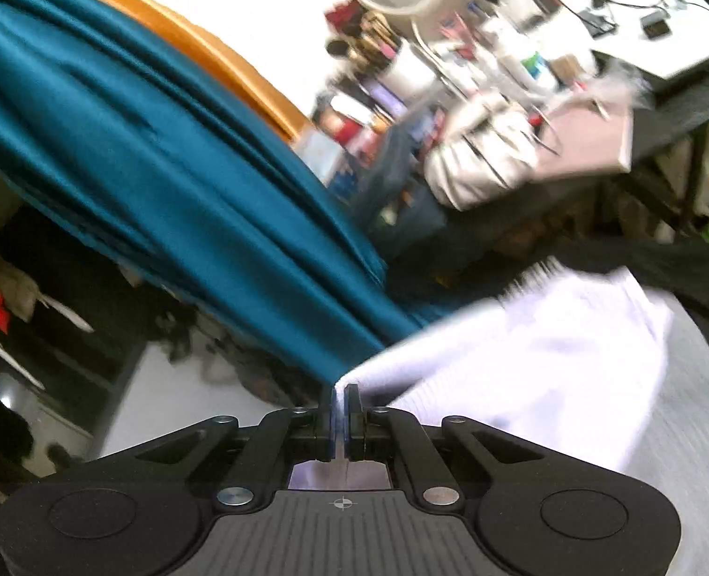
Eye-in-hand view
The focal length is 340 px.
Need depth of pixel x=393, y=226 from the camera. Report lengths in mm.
660 mm.
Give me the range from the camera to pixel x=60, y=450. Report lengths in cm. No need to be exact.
Around 127 cm.
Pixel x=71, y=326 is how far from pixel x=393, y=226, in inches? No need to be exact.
I'd say 73 in.
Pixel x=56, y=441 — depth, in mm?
It's roughly 1274 mm from the lens.
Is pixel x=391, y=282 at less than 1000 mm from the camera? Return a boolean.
true
